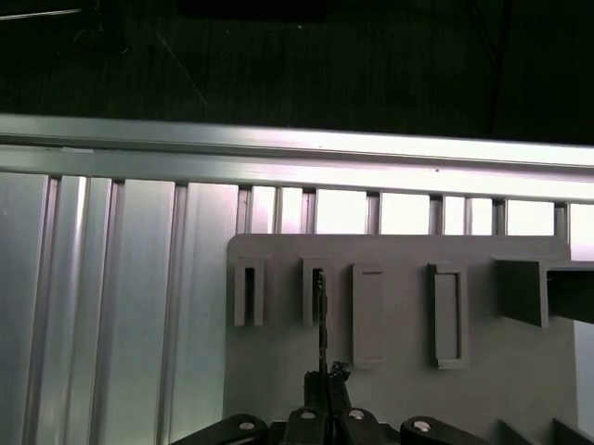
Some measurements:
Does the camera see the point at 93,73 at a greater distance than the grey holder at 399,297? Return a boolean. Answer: True
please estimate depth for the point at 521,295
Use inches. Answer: Around 7.7 inches.
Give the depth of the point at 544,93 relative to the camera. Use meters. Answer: Around 1.057 meters.
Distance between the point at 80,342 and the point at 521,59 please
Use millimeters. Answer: Around 1286 millimeters.
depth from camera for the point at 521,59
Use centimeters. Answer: Around 106.6 centimeters.
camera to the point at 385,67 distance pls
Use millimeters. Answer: Around 1058 millimeters.
